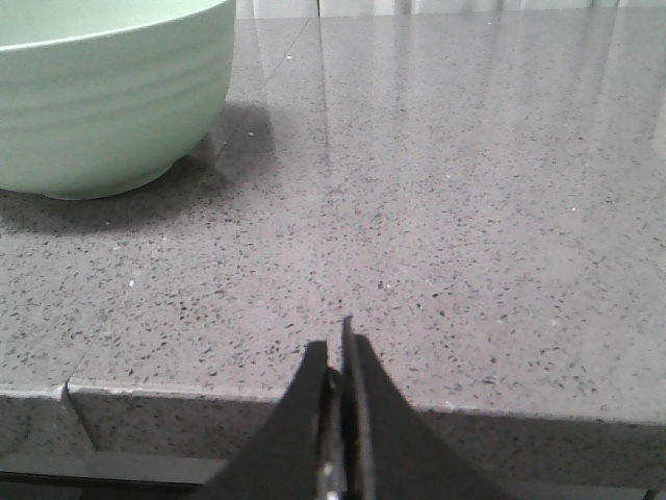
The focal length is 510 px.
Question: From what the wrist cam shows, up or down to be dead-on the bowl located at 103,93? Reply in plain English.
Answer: Up, in its own frame.

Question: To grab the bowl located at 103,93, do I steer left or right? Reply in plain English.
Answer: Left for the bowl located at 103,93.

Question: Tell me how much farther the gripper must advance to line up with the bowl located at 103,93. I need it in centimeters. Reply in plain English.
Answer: That'd be 13.6 cm.

